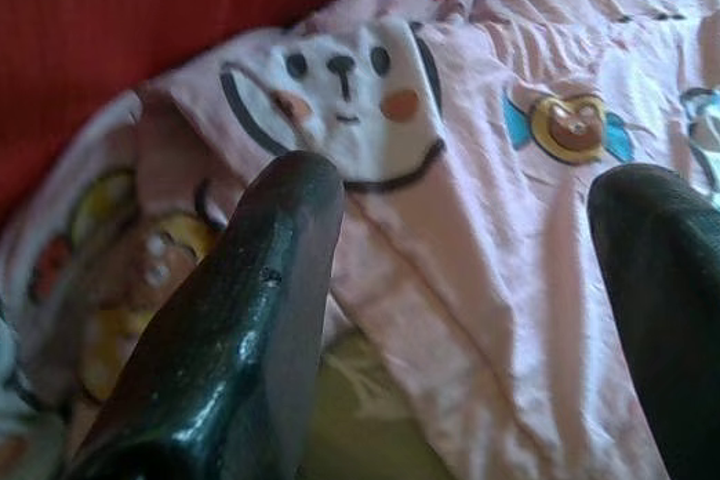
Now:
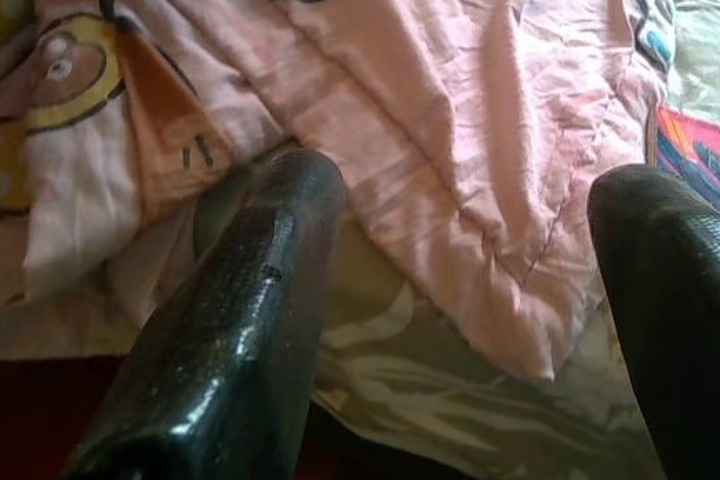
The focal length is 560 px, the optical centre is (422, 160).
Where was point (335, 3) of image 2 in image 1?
[408, 196]
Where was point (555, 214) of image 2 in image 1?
[611, 439]
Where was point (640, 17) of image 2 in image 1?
[708, 192]
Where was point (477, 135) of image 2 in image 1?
[538, 336]
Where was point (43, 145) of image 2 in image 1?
hidden
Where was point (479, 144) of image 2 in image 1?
[539, 347]
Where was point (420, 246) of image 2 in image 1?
[476, 459]
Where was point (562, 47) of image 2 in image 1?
hidden
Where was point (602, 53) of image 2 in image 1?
hidden
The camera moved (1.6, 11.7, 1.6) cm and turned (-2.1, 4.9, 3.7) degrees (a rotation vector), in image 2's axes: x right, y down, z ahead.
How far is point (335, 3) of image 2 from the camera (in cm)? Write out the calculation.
In image 1: (408, 196)
Lens distortion: small
With the camera's turn undone = (408, 196) rotated by (2.1, -4.9, -3.7) degrees = (362, 178)
Shift in y = 178 - 3 = 175 px
Pixels from centre = 178 - 160 = 18 px
Depth = (focal length × move down - pixels from centre × move ahead) / shift = (560 × 11.7 - 18 × 1.6) / 175 = (6552 - 28.8) / 175 = 6523.2 / 175 = 37.3 cm
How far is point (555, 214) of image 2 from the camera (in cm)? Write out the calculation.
In image 1: (611, 439)
Lens distortion: small
With the camera's turn undone = (611, 439) rotated by (2.1, -4.9, -3.7) degrees = (572, 396)
Shift in y = 396 - 214 = 182 px
Pixels from centre = 396 - 160 = 236 px
Depth = (focal length × move down - pixels from centre × move ahead) / shift = (560 × 11.7 - 236 × 1.6) / 182 = (6552 - 377.6) / 182 = 6174.4 / 182 = 33.9 cm
